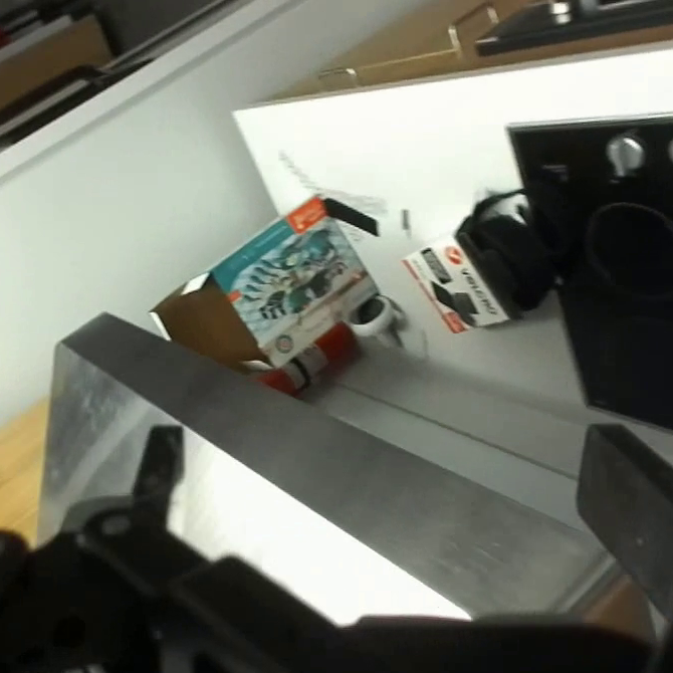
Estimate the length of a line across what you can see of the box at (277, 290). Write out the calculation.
Real size ≈ 26.7 cm
Edge pixels: (245, 244), (313, 341)
Apparent size = √((313 − 245)² + (341 − 244)²) = 118 px
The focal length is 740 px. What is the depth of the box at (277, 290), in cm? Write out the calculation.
Depth = focal length × real size ÷ apparent size = 740 × 26.7 ÷ 118 = 167.4 cm
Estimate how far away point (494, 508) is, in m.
0.43
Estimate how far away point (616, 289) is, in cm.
106.9
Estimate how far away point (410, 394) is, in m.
1.68
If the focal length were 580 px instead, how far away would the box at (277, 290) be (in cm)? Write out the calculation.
Depth = focal length × real size ÷ apparent size = 580 × 26.7 ÷ 118 = 131.2 cm
